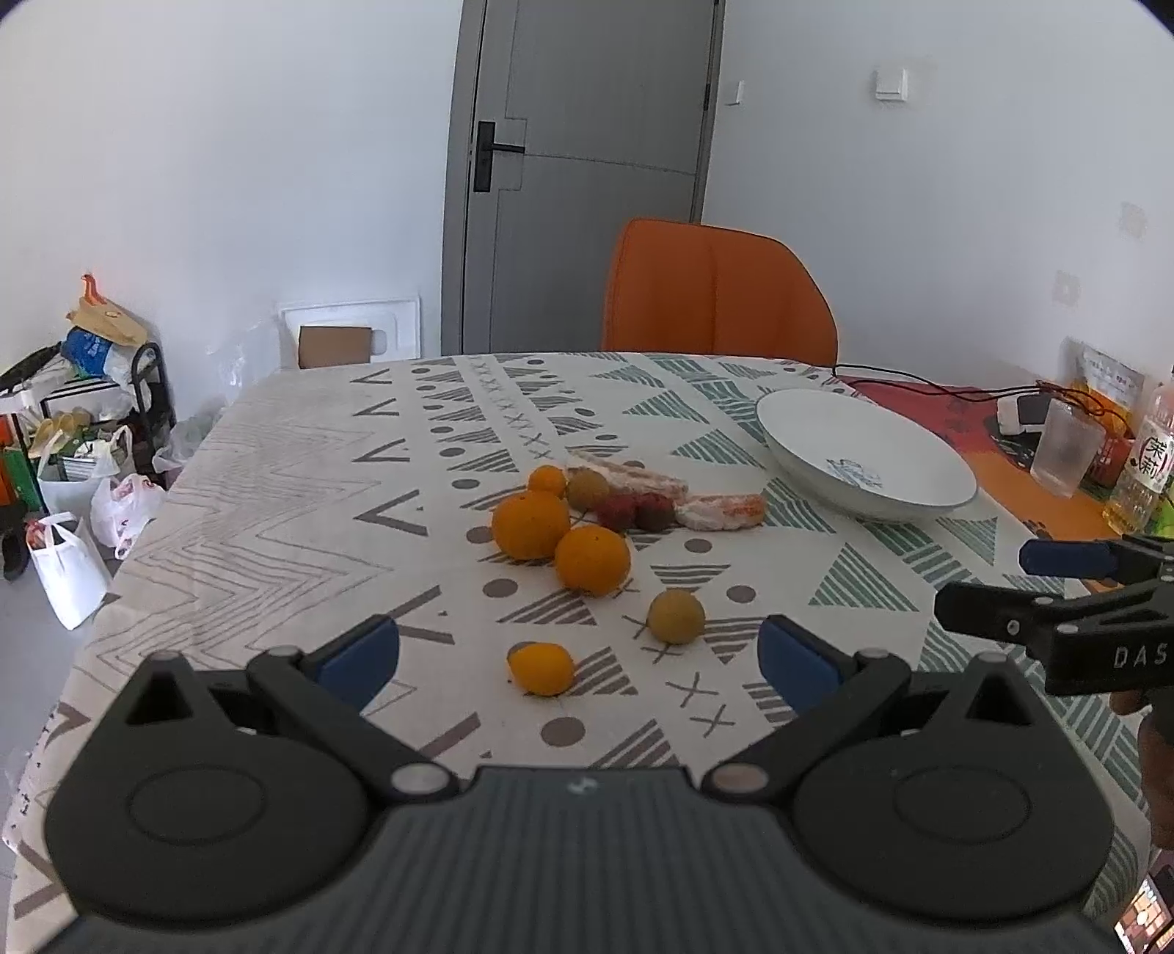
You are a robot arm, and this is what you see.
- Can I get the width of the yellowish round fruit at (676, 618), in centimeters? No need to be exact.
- 3 cm.
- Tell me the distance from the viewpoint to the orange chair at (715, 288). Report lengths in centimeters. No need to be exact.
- 92 cm.
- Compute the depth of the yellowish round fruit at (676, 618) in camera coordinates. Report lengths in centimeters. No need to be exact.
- 25 cm.
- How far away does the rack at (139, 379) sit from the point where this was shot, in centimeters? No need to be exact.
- 124 cm.
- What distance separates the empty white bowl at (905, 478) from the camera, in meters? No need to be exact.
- 0.42 m.
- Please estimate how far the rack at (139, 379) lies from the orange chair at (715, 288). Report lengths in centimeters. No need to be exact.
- 163 cm.
